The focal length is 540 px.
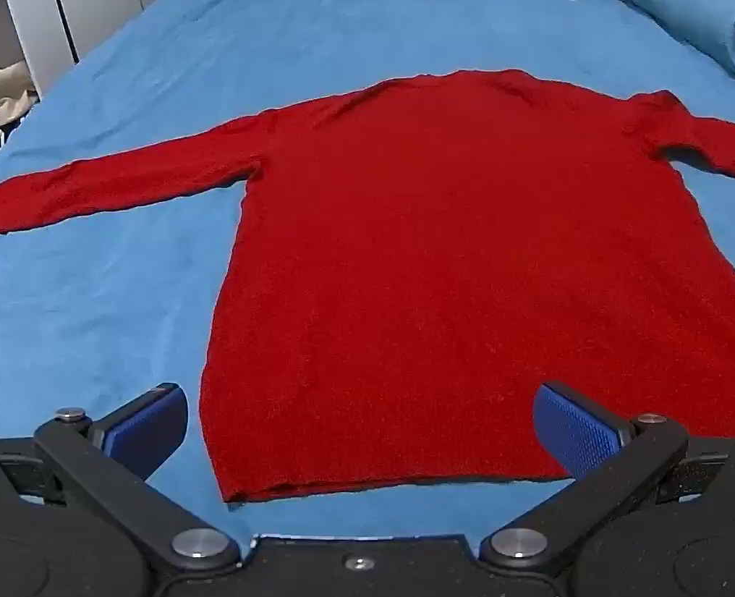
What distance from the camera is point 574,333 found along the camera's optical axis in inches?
14.13

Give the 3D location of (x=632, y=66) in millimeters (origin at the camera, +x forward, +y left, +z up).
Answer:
(693, -403, 344)

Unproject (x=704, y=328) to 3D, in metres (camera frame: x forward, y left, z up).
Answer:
(0.347, -0.250, -0.025)

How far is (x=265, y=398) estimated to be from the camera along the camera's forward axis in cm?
33.6

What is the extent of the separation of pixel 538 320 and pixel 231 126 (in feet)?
1.44

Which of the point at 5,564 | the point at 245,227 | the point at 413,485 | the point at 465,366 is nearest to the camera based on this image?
the point at 5,564

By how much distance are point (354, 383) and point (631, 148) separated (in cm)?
40.9

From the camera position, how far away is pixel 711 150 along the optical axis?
516mm

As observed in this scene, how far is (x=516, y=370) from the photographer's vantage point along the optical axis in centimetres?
34.1

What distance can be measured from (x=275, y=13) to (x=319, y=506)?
1.00 metres

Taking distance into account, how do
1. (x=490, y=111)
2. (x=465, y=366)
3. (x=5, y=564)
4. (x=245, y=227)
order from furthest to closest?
1. (x=490, y=111)
2. (x=245, y=227)
3. (x=465, y=366)
4. (x=5, y=564)

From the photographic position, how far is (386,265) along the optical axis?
16.76 inches

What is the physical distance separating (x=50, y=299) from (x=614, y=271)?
48.2cm

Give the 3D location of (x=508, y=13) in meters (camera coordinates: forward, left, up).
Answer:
(0.900, -0.271, 0.536)

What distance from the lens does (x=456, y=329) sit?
1.223 feet

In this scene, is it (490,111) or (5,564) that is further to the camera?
(490,111)

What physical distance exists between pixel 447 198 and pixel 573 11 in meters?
0.71

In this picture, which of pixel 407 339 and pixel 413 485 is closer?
pixel 413 485

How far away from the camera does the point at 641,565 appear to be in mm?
54

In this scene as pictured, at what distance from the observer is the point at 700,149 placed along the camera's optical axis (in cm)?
50.8

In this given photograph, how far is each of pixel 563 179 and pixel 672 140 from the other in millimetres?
167

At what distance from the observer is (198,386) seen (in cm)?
35.4

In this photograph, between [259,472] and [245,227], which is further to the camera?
[245,227]
